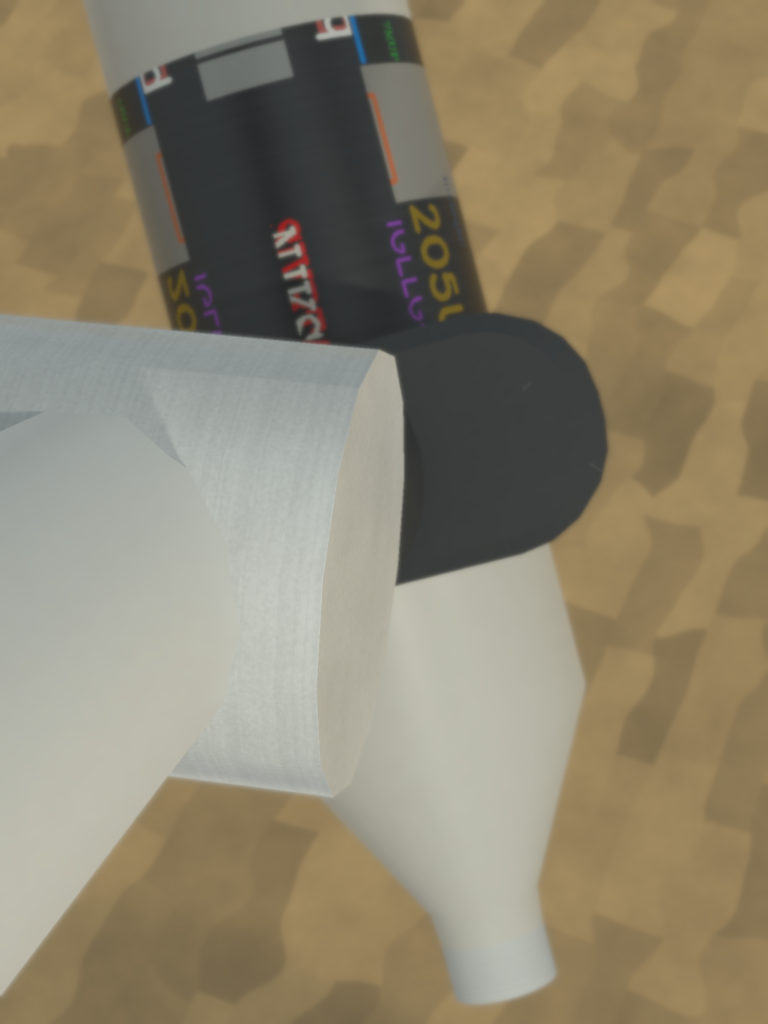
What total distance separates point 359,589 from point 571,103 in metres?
1.725

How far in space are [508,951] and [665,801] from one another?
94.9 cm

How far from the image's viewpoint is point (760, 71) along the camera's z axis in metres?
2.005

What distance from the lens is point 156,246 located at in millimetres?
563

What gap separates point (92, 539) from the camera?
26.1 centimetres

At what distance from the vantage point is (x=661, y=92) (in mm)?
1994

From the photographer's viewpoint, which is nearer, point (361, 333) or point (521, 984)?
point (361, 333)

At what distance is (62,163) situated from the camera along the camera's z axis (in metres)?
1.978

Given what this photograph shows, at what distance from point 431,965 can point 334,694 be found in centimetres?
115.7

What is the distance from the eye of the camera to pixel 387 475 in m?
0.341

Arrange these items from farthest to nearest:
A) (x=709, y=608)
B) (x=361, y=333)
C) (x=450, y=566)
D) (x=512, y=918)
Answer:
(x=709, y=608)
(x=512, y=918)
(x=361, y=333)
(x=450, y=566)

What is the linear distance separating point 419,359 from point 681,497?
48.52 inches

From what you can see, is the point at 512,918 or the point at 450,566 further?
the point at 512,918

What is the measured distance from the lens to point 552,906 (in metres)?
1.455

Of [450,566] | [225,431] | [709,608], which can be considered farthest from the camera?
[709,608]

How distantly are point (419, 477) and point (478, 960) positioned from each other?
17.6 centimetres

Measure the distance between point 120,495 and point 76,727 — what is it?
5.3 cm

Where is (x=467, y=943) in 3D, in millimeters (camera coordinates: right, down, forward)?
(23, 121, 574)

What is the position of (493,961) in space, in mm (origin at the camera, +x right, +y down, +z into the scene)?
(31, 126, 573)

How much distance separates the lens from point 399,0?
561 millimetres

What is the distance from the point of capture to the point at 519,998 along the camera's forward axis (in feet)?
4.634

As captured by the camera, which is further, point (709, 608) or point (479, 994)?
point (709, 608)

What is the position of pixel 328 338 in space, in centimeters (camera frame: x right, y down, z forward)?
(-1.5, -4.5, 53.7)
